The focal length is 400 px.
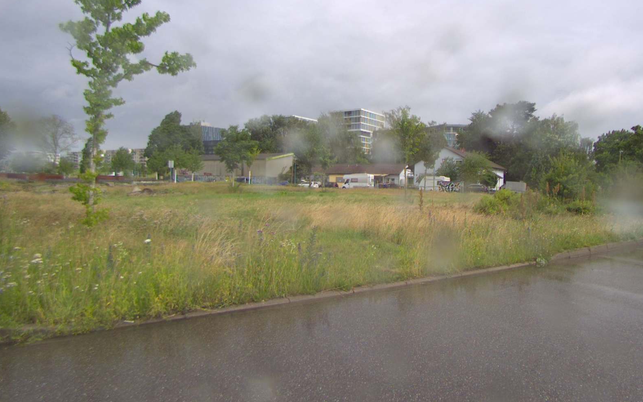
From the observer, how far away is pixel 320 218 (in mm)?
11963

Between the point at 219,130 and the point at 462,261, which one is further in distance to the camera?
the point at 219,130

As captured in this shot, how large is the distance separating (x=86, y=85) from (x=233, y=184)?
27.7 meters

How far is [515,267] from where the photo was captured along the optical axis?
8.17 meters

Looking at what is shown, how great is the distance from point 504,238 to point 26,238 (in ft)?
29.7

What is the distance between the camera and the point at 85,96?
7371 mm

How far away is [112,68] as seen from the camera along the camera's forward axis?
788 centimetres

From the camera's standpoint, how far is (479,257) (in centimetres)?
744

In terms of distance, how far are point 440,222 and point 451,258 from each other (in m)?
3.32

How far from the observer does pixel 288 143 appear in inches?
1855

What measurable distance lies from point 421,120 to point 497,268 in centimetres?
1727

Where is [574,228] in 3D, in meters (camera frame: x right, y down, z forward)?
(6.39, 0.68, 9.83)

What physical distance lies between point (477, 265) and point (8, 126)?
45.7 m

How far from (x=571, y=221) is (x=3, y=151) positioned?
154ft

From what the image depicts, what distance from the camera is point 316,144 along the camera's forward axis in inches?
1816

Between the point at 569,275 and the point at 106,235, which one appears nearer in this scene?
the point at 106,235

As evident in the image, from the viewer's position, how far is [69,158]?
7775 cm

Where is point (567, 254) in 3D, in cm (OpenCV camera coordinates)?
(566, 118, 897)

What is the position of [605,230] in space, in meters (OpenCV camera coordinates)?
(7.80, 0.78, 10.65)

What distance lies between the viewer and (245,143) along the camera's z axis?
114 ft

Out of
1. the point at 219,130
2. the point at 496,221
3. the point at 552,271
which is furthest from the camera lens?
the point at 219,130

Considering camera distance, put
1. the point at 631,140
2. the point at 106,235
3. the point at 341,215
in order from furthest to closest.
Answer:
the point at 631,140 > the point at 341,215 > the point at 106,235

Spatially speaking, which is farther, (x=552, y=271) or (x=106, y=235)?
(x=552, y=271)
